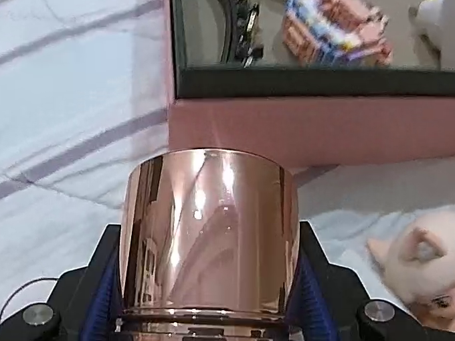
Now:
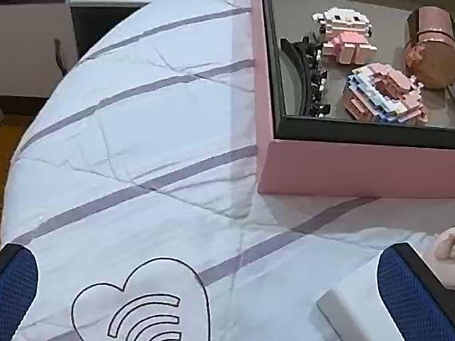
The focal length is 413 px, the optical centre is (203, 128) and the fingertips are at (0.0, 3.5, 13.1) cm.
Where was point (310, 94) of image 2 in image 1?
[236, 34]
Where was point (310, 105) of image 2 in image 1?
[235, 48]
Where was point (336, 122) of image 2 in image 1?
[259, 70]
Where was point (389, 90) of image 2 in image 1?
[340, 20]
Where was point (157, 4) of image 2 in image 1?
out of view
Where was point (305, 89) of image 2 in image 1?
[230, 28]
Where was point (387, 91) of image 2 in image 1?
[337, 21]
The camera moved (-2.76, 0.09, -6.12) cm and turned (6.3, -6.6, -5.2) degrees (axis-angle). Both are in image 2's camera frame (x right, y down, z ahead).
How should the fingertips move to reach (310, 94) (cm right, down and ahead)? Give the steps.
Match in image 1: (236, 34)
Lens distortion: too large to triangulate
Depth ≈ 25.9 cm
Right of the camera = (x - centre x) × depth / focal length = (310 - 203) × 25.9 / 413 = 6.7 cm
Down from the camera = (y - centre y) × depth / focal length = (94 - 128) × 25.9 / 413 = -2.1 cm
From the fingertips = (right, down, depth) - fingertips = (6.7, -2.1, 25.9) - (0.0, 3.5, 13.1) = (6.7, -5.6, 12.8) cm
Would closing now pinch that exact spot? no
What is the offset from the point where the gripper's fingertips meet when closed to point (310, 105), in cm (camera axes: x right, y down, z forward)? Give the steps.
Match in image 1: (235, 48)
Lens distortion: too large to triangulate
Depth ≈ 25.4 cm
Right of the camera = (x - centre x) × depth / focal length = (310 - 203) × 25.4 / 413 = 6.6 cm
Down from the camera = (y - centre y) × depth / focal length = (105 - 128) × 25.4 / 413 = -1.4 cm
From the fingertips = (right, down, depth) - fingertips = (6.6, -1.4, 25.4) - (0.0, 3.5, 13.1) = (6.6, -4.9, 12.3) cm
Would closing now pinch that exact spot? no
